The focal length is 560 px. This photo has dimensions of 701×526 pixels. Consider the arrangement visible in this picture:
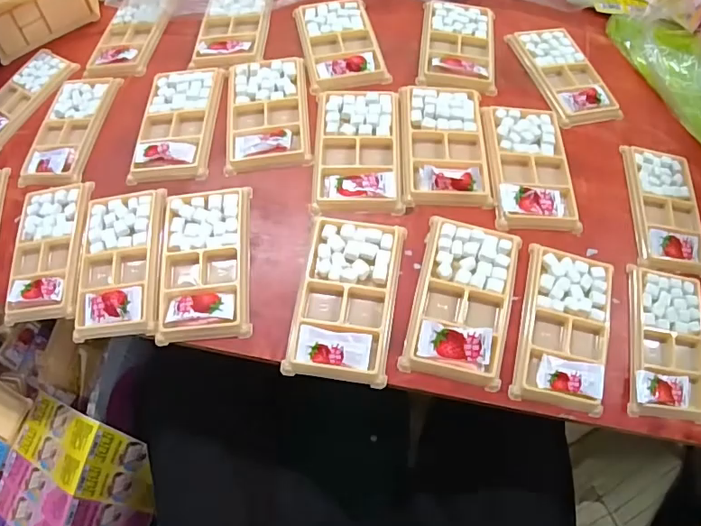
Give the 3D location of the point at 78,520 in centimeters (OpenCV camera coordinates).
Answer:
(-30.4, 26.2, 50.3)

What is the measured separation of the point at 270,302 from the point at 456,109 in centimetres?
25.5

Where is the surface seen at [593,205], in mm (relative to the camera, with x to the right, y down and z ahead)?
(227, -62, 491)

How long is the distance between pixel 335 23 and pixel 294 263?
28.9cm

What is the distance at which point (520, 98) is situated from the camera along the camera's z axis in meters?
0.543

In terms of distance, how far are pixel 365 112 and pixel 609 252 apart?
261 mm

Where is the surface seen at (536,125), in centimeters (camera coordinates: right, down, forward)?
(17.7, -14.0, 51.3)

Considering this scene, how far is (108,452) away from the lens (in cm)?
54.7

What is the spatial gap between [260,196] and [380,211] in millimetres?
107

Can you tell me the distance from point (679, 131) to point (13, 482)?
88.9 centimetres

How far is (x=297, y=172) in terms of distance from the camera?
1.624 ft

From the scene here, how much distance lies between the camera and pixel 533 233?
1.558 feet

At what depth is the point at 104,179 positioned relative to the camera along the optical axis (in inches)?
20.03

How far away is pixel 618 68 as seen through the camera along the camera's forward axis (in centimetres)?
56.8

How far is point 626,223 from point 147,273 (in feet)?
1.424

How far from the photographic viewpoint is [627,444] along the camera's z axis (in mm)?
919

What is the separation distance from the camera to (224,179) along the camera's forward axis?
49.9 cm

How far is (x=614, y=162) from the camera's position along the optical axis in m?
0.514
